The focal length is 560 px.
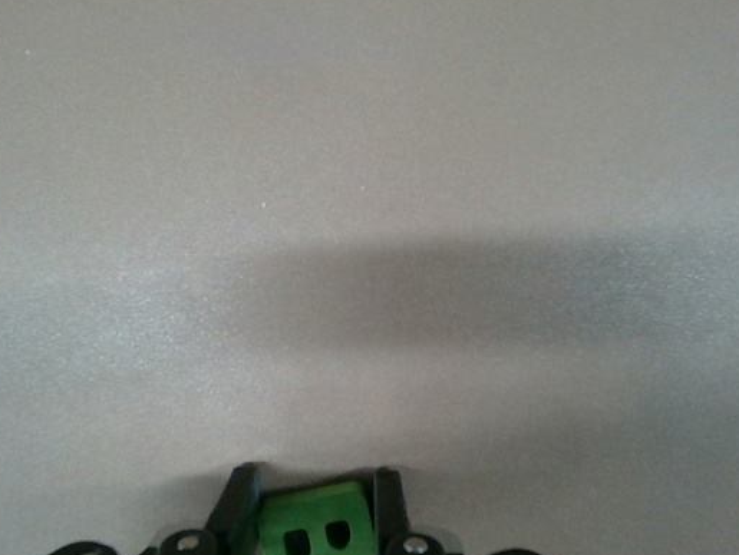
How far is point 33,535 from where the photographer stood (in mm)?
153

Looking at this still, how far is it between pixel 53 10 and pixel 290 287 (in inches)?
4.18

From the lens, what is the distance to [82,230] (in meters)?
0.158

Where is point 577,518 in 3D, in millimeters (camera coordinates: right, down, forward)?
(60, 69, 158)

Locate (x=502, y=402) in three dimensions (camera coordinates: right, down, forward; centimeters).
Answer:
(3.8, 3.6, 15.9)

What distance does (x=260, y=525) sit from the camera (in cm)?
14.7

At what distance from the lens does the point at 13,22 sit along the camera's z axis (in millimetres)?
161

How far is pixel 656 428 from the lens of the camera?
0.160 m

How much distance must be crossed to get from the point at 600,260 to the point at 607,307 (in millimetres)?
14

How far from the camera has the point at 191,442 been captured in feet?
0.511

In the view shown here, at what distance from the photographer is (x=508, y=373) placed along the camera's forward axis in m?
0.160

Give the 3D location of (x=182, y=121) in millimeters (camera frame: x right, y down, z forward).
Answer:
(-54, -45, 161)

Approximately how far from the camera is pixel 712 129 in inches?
6.52

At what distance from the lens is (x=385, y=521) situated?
12.8 centimetres

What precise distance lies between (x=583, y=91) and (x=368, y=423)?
11.4 centimetres

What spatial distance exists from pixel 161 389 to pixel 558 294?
117 millimetres

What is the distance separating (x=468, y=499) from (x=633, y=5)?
5.94 inches

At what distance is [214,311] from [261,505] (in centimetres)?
5.6
